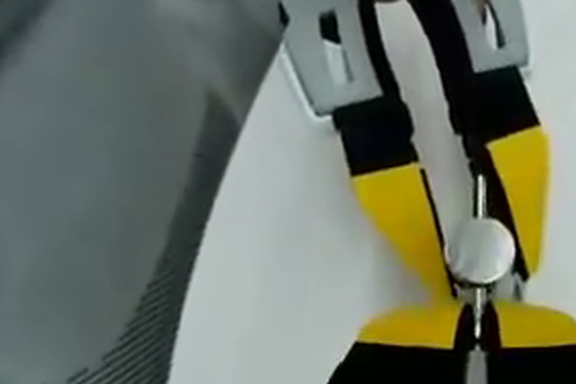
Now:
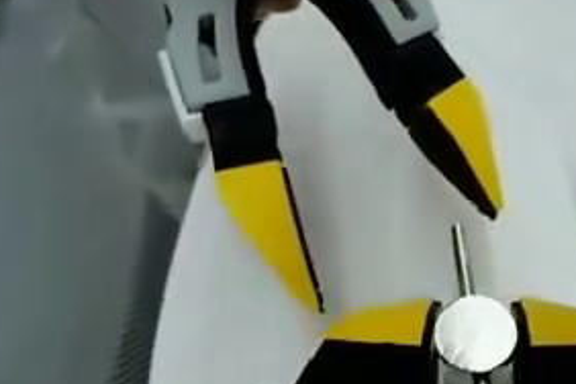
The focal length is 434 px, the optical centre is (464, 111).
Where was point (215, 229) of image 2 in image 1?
[276, 133]
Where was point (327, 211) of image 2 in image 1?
hidden
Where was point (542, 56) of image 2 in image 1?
out of view
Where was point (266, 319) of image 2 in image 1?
[313, 219]
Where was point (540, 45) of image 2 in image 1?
out of view
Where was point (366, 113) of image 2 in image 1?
hidden
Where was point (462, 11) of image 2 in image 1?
out of view
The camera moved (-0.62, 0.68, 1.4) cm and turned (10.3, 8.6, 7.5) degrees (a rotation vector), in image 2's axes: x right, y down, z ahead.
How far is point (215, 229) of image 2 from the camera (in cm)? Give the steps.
In image 1: (276, 133)
Lens distortion: too large to triangulate
Depth: about 18.6 cm
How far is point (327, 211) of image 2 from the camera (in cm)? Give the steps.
In image 1: hidden, so can't triangulate
Depth: about 19.4 cm
